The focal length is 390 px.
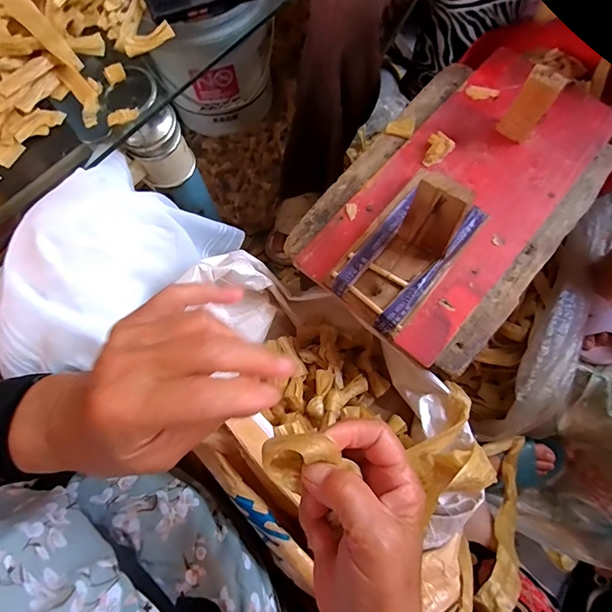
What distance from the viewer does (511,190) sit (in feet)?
1.343

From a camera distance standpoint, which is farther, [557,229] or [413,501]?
[557,229]

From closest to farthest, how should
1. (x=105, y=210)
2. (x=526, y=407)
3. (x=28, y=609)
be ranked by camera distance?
(x=28, y=609), (x=105, y=210), (x=526, y=407)

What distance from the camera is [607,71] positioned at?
1.871 feet

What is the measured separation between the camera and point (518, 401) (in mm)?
604

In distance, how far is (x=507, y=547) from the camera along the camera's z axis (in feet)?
1.544

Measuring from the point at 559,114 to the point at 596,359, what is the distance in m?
0.430

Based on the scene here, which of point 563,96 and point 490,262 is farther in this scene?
point 563,96

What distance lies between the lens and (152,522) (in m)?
0.321

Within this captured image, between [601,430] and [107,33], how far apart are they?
36.15 inches

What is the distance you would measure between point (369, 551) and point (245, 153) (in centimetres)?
82.8

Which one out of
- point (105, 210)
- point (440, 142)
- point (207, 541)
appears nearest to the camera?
point (207, 541)

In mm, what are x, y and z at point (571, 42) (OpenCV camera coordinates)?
(407, -404, 593)

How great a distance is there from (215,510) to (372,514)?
0.222 m

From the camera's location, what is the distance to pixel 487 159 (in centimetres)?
41.8

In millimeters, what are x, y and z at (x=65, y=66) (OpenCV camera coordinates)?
(-276, -275, 444)

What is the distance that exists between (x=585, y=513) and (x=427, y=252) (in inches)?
23.04

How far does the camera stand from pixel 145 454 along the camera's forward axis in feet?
0.649

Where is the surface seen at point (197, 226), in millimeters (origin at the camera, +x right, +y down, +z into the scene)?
(-138, -101, 492)

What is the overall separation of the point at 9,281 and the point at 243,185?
1.831ft

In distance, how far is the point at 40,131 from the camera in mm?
429

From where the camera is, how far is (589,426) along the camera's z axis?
630 millimetres
